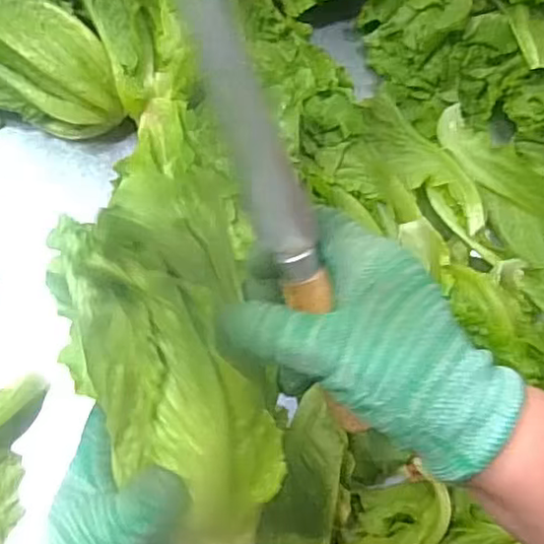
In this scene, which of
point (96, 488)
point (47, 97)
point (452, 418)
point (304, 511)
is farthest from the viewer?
point (47, 97)

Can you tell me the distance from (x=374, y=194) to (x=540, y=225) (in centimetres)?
14.4

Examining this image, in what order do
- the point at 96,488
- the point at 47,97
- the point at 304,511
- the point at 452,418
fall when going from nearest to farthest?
the point at 452,418 < the point at 96,488 < the point at 304,511 < the point at 47,97

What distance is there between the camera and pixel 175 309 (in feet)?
0.814

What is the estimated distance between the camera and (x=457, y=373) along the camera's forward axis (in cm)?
25.4

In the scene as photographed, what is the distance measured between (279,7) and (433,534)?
1.417 ft

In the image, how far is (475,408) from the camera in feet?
0.832

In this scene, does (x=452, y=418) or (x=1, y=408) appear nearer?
(x=452, y=418)

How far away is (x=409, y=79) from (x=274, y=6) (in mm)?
130

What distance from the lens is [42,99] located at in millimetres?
496

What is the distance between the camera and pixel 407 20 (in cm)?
54.8

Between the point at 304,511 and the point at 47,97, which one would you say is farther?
the point at 47,97

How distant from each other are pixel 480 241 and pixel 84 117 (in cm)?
32.1

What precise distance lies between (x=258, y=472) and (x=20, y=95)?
0.362m

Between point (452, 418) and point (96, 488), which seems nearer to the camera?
point (452, 418)

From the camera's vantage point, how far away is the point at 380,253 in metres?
0.267

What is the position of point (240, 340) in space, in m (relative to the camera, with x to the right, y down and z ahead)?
(-0.013, 0.027, 0.265)

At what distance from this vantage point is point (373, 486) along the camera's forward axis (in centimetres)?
46.2

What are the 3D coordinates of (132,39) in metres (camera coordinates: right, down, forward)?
(-0.108, -0.180, 0.499)

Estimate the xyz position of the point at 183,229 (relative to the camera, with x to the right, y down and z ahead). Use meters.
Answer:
(-0.037, -0.018, 0.270)

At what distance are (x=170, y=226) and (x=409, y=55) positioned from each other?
0.355 metres

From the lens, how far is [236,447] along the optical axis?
10.73 inches

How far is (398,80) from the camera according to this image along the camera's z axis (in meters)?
0.551
